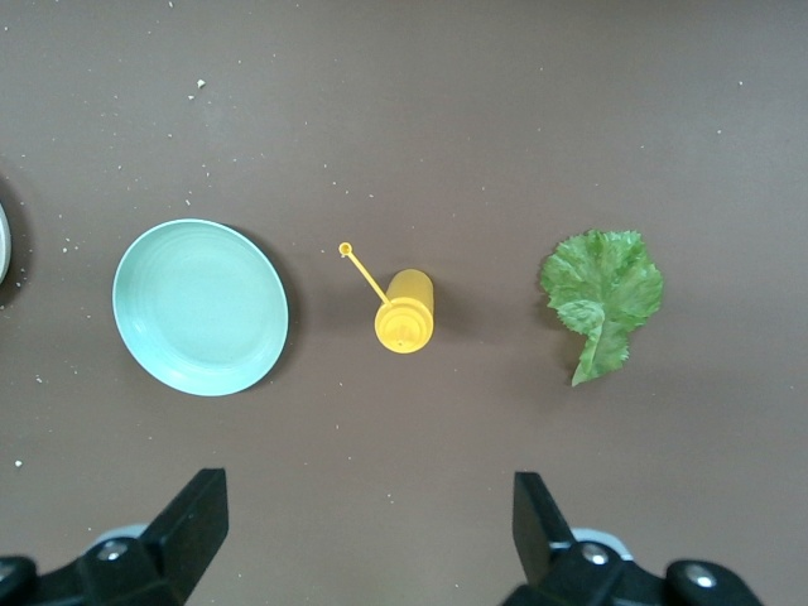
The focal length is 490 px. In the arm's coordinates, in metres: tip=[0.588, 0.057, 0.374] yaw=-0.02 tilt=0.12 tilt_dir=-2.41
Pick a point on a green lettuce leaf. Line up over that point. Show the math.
Green lettuce leaf: pixel (601, 280)
Going straight down, the gripper lands at: (415, 323)
Error right in the image ≈ 0.185 m
Error up in the image ≈ 0.012 m
Image right, in the arm's axes = (cos(yaw), sin(yaw)) = (cos(-0.02), sin(-0.02)) = (1.000, -0.020)
Image up, in the arm's axes = (-sin(yaw), cos(yaw)) = (0.020, 1.000)
Move = error right × image right + error up × image up = 0.185 × (1.000, -0.020) + 0.012 × (0.020, 1.000) = (0.185, 0.008) m
Target = tip + move = (0.588, 0.057) + (0.185, 0.008) = (0.773, 0.065) m
Distance to move = √(0.185² + 0.008²) = 0.185 m
Lined up to begin with (within 0.02 m)? 0.185 ≥ 0.02, so no
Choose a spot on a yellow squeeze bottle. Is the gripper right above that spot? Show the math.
Yellow squeeze bottle: pixel (405, 325)
Going straight down, the gripper lands at: (415, 323)
Error right in the image ≈ -0.008 m
Error up in the image ≈ -0.001 m
Image right, in the arm's axes = (cos(yaw), sin(yaw)) = (cos(-0.02), sin(-0.02)) = (1.000, -0.020)
Image up, in the arm's axes = (-sin(yaw), cos(yaw)) = (0.020, 1.000)
Move = error right × image right + error up × image up = -0.008 × (1.000, -0.020) + (-0.001) × (0.020, 1.000) = (-0.008, -0.001) m
Target = tip + move = (0.588, 0.057) + (-0.008, -0.001) = (0.580, 0.056) m
Distance to move = √((-0.008)² + (-0.001)²) = 0.008 m
Lined up (within 0.02 m)? 0.008 < 0.02, so yes
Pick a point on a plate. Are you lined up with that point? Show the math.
Plate: pixel (200, 308)
Going straight down, the gripper lands at: (415, 323)
Error right in the image ≈ -0.253 m
Error up in the image ≈ -0.019 m (measured in the arm's xy plane; from this camera angle, the point appears above the landing spot)
Image right, in the arm's axes = (cos(yaw), sin(yaw)) = (cos(-0.02), sin(-0.02)) = (1.000, -0.020)
Image up, in the arm's axes = (-sin(yaw), cos(yaw)) = (0.020, 1.000)
Move = error right × image right + error up × image up = -0.253 × (1.000, -0.020) + (-0.019) × (0.020, 1.000) = (-0.253, -0.014) m
Target = tip + move = (0.588, 0.057) + (-0.253, -0.014) = (0.335, 0.043) m
Distance to move = √((-0.253)² + (-0.014)²) = 0.253 m
Lined up (within 0.02 m)? 0.253 ≥ 0.02, so no
